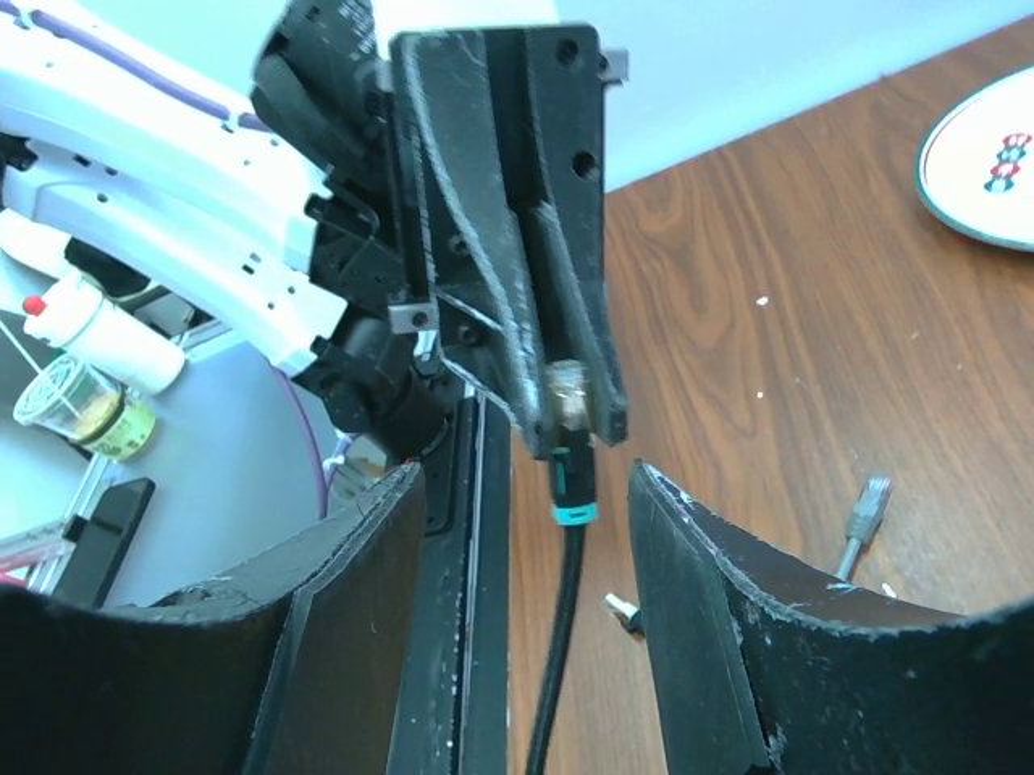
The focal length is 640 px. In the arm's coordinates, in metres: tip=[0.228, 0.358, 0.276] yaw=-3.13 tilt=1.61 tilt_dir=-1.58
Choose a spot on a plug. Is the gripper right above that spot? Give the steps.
Plug: pixel (567, 393)
Spot straight below the gripper: (563, 519)
Offset right in the picture ≈ 0.012 m
Offset up in the picture ≈ 0.020 m
Picture right, in the arm's axes = (cos(yaw), sin(yaw)) = (cos(-3.13), sin(-3.13)) = (-1.000, -0.012)
Picture up, in the arm's axes = (-sin(yaw), cos(yaw)) = (0.012, -1.000)
Move = offset right * picture right + offset up * picture up = 0.012 * (-1.000, -0.012) + 0.020 * (0.012, -1.000) = (-0.012, -0.020) m
Target = tip + move = (0.228, 0.358) + (-0.012, -0.020) = (0.216, 0.338) m
Distance to move = sqrt((-0.012)^2 + (-0.020)^2) = 0.023 m
Lined up (within 0.02 m)? 0.023 >= 0.02, so no
